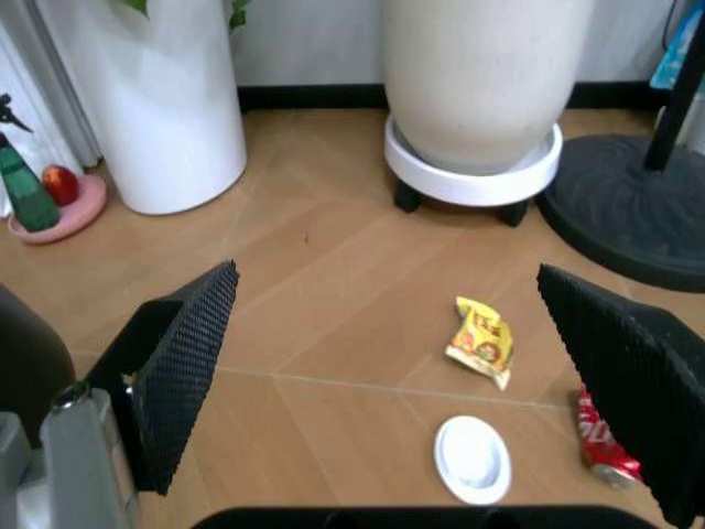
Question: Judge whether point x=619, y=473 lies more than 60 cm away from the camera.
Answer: no

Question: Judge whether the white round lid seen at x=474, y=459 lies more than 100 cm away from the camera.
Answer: no

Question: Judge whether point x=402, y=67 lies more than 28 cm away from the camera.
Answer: yes

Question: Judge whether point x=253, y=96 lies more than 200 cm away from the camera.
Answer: no

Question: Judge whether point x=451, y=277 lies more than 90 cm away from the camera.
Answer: no

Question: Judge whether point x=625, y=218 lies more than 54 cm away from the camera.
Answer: yes

